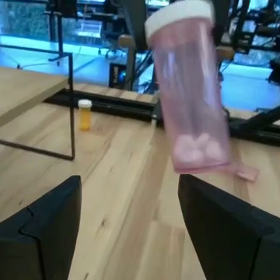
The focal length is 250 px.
Is the white-capped translucent pink bottle located at x=190, y=102 leftwards compared to the claw? -> No.
Range to the white-capped translucent pink bottle located at x=190, y=102? Give it in millimeters. No need to be exact. Leave out the unit. -> 91
Based on the wrist camera, what up or down move of the end effector aligns it with the white-capped translucent pink bottle located at x=190, y=102? Give it in millimeters. No need to be exact. -> 38 up
